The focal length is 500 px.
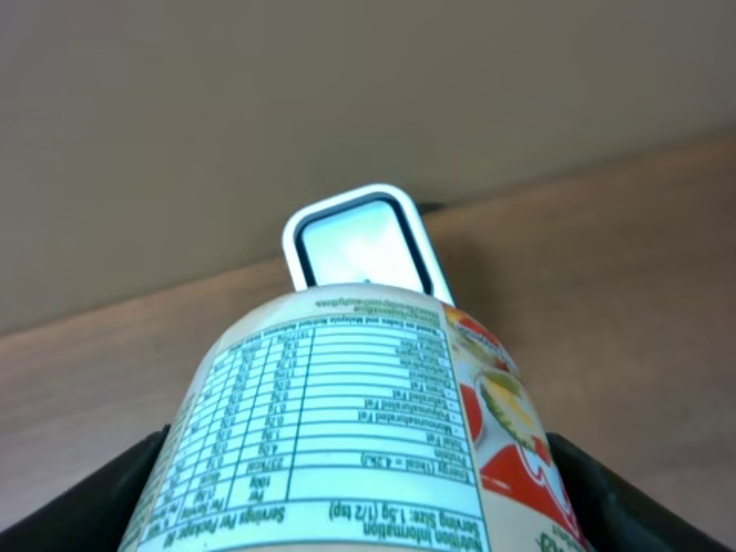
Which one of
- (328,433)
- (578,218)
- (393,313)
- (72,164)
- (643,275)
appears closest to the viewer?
(328,433)

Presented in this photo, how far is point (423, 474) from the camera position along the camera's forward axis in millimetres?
62

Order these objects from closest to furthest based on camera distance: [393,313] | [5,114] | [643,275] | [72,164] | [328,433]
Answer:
[328,433] → [393,313] → [5,114] → [72,164] → [643,275]

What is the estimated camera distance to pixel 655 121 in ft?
1.32

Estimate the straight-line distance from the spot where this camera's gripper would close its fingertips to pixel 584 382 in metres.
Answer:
0.27

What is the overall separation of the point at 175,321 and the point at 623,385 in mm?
341

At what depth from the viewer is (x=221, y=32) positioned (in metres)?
0.28

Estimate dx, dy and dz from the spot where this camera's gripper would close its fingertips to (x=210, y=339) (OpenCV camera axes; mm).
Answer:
(-125, 17, 305)

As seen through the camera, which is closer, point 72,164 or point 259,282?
point 72,164

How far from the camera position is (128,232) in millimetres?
379

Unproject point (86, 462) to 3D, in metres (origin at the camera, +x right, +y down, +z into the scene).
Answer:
(-0.206, 0.136, 0.357)

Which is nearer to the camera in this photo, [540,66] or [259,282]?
[540,66]

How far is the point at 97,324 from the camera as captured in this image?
0.43 m

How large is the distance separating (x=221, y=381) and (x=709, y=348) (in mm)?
343

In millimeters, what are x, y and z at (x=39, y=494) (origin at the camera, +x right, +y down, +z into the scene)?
(-236, 157, 348)

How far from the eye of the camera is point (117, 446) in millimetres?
359

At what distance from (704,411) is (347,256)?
0.23 meters

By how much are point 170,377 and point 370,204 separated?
0.683 ft

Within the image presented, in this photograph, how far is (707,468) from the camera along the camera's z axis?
283 mm

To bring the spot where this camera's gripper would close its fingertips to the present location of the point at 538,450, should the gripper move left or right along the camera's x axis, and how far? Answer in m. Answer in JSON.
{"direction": "right", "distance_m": 0.028}

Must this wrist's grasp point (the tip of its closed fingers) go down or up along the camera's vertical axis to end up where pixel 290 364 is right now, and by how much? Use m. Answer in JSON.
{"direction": "up", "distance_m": 0.021}

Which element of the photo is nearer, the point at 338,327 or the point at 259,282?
the point at 338,327

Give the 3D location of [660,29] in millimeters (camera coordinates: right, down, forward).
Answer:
(197, -166, 336)

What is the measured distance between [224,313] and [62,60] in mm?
213

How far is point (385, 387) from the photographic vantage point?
0.234ft

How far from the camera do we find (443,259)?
15.83 inches

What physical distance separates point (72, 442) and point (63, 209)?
0.572 ft
